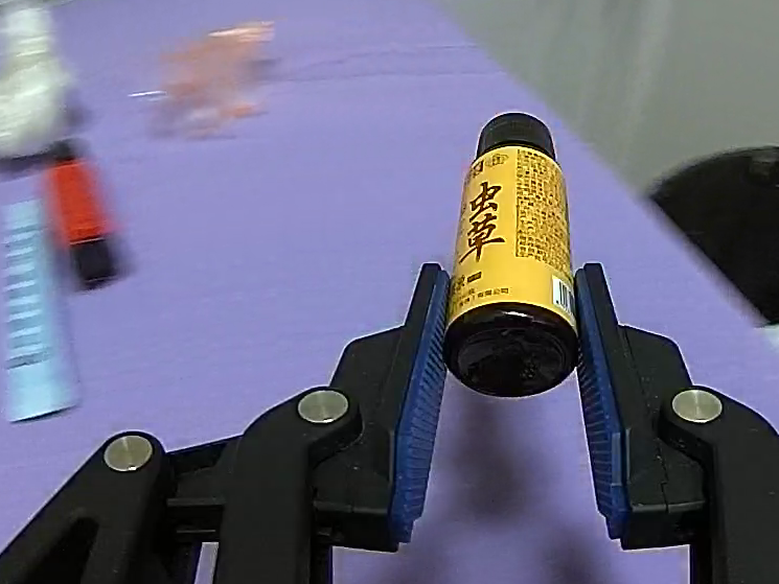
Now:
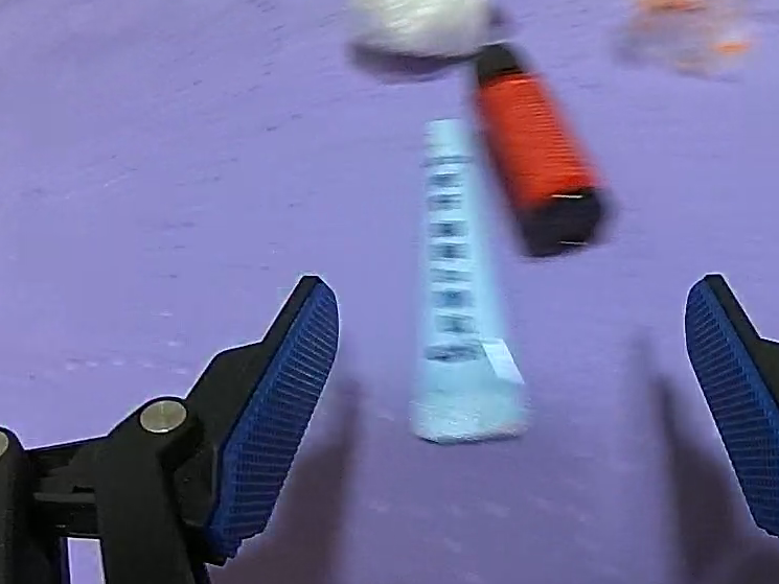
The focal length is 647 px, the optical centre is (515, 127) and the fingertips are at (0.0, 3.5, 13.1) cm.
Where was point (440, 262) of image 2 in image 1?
[18, 300]
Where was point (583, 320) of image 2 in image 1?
[114, 330]
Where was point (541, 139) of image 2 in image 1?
[75, 210]
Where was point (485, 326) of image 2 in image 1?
[50, 339]
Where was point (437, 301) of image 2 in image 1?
[17, 326]
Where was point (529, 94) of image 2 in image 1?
[75, 176]
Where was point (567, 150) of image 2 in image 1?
[89, 213]
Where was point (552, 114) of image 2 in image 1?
[88, 189]
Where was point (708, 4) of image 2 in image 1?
[218, 80]
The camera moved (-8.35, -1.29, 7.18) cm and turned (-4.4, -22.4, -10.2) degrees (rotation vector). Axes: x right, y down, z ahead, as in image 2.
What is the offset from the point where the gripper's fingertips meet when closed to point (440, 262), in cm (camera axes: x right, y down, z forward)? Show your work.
Match in image 1: (18, 300)
Lens distortion: too large to triangulate
Depth by eye ≈ 15.6 cm
Right of the camera = (x - centre x) · depth / focal length = (440 - 515) · 15.6 / 647 = -1.8 cm
Down from the camera = (y - centre y) · depth / focal length = (262 - 127) · 15.6 / 647 = 3.3 cm
From the fingertips = (right, down, depth) - fingertips = (-1.8, 3.3, 15.6) - (0.0, 3.5, 13.1) = (-1.8, -0.2, 2.5) cm
Between the fingers? no
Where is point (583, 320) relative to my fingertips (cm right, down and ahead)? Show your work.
Match in image 1: (114, 330)
Lens distortion: too large to triangulate
Depth by eye ≈ 15.5 cm
Right of the camera ≈ 1.7 cm
Down from the camera ≈ 4.8 cm
From the fingertips = (right, down, depth) - fingertips = (1.7, 4.8, 15.5) - (0.0, 3.5, 13.1) = (1.7, 1.3, 2.4) cm
Between the fingers? no
